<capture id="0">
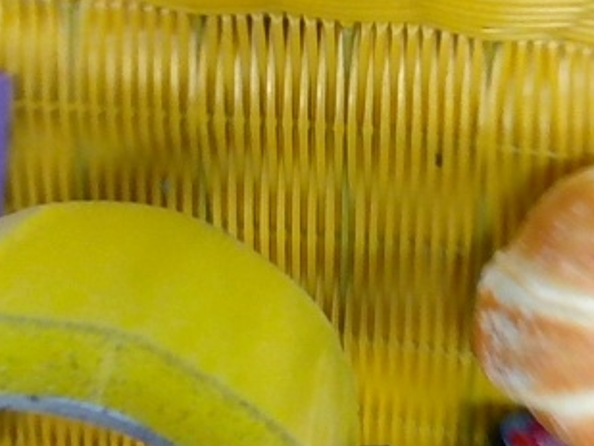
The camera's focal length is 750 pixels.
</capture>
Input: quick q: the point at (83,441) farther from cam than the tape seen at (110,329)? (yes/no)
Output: Yes
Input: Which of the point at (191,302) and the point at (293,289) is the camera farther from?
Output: That would be the point at (293,289).
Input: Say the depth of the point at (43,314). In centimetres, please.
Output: Around 10.8 centimeters.
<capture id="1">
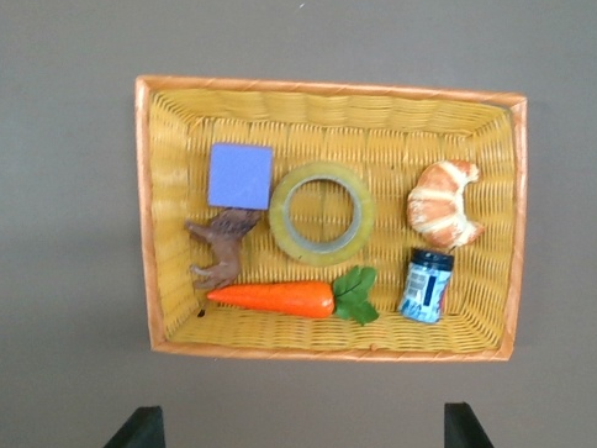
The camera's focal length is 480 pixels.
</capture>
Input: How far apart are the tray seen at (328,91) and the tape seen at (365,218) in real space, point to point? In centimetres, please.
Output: Estimated: 13.4 centimeters.
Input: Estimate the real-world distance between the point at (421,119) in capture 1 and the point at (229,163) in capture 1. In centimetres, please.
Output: I'd say 20.9 centimeters.
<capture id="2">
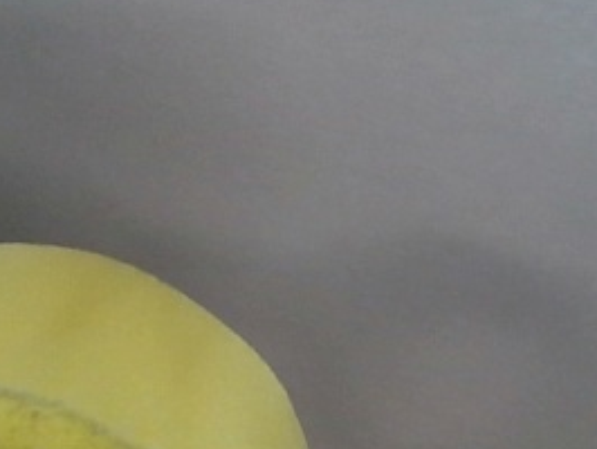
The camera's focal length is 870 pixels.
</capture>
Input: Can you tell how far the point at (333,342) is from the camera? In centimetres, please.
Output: Approximately 35.4 centimeters.
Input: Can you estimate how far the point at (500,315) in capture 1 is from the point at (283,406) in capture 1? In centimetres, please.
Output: 28.0 centimeters
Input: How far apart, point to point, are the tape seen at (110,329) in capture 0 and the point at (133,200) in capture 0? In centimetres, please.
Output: I'd say 15.5 centimeters.
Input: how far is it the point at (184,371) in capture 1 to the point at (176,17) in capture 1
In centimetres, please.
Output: roughly 40.4 centimeters
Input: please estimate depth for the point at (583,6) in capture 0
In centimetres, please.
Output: The camera is 19.1 centimeters from the point at (583,6) in capture 0.
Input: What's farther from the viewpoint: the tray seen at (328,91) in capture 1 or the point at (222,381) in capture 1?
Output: That's the point at (222,381) in capture 1.
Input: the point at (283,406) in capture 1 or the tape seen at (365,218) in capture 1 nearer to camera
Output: The tape seen at (365,218) in capture 1, I think.
